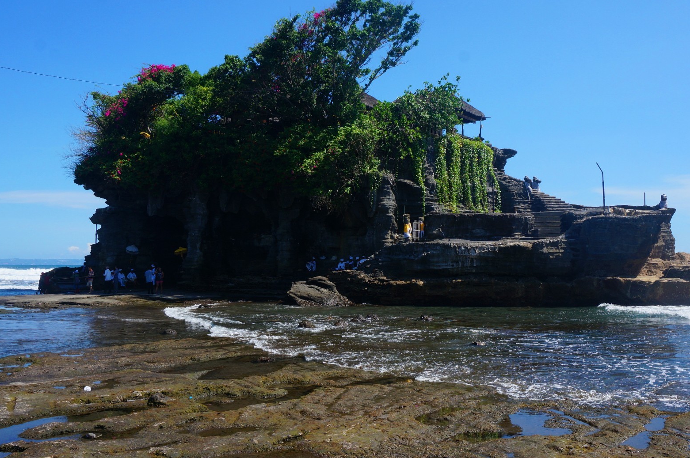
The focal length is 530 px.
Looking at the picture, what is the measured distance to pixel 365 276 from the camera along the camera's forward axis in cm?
2269

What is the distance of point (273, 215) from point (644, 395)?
69.6 ft

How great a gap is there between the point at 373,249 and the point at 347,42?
384 inches

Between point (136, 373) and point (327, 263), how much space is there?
18.4 meters

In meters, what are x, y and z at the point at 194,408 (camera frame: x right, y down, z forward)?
(-1.79, 2.14, 6.42)

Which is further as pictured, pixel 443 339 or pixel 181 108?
pixel 181 108

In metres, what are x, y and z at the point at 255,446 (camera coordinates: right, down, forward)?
(-0.86, 2.08, 5.18)

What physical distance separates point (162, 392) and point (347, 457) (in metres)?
3.14

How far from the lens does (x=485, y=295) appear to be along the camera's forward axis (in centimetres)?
2227

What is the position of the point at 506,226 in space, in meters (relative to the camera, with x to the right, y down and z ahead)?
(7.40, -0.12, 24.29)

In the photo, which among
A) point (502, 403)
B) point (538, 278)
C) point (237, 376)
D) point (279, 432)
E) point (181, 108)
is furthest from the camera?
point (181, 108)

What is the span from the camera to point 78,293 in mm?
27153

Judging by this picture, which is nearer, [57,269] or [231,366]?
[231,366]

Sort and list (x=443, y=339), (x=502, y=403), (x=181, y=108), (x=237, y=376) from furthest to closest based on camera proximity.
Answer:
(x=181, y=108) → (x=443, y=339) → (x=237, y=376) → (x=502, y=403)

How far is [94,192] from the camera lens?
98.7 feet

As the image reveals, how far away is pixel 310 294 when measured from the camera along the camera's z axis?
21367 millimetres

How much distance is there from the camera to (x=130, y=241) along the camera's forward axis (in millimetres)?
29398

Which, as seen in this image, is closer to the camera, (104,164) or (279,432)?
(279,432)

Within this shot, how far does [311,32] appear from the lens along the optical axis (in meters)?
24.9

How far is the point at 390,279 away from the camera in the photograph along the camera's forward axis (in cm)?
2250

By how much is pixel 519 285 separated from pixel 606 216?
4434 millimetres

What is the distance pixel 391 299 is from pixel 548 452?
17.5m

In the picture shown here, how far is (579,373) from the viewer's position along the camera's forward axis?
343 inches
